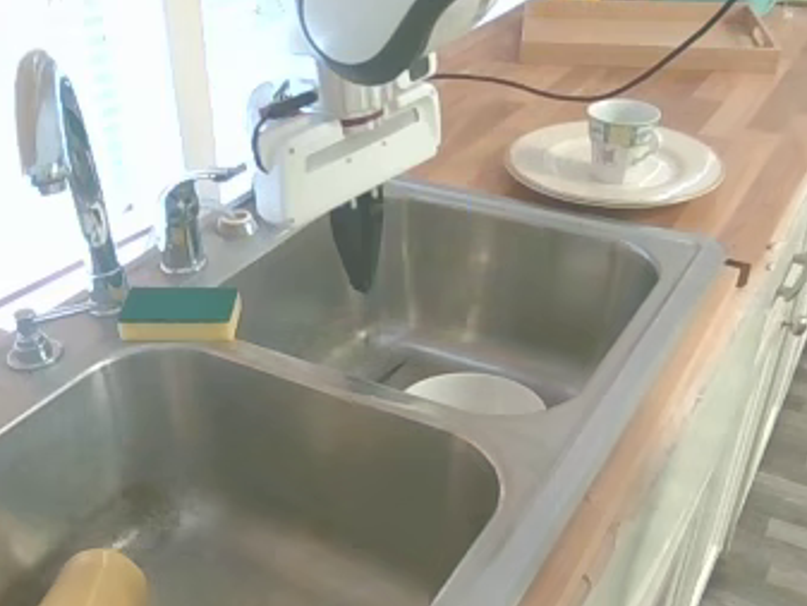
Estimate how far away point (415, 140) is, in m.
0.838
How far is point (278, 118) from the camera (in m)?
0.738
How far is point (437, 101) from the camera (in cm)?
83.4
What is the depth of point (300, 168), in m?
0.748
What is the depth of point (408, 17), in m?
0.590
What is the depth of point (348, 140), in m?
0.781
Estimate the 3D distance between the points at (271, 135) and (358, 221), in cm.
12.6
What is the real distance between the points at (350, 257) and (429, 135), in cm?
13.1
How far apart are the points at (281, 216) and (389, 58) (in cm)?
18.1
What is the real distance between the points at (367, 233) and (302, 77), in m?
0.155
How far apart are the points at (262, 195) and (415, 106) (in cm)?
17.2
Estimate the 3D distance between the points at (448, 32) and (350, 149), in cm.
16.2
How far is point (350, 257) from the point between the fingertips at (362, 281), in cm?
3.3
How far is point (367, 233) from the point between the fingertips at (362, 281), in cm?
5.1
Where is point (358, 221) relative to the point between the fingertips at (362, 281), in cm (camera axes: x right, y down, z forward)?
-0.5, -4.9, -4.7
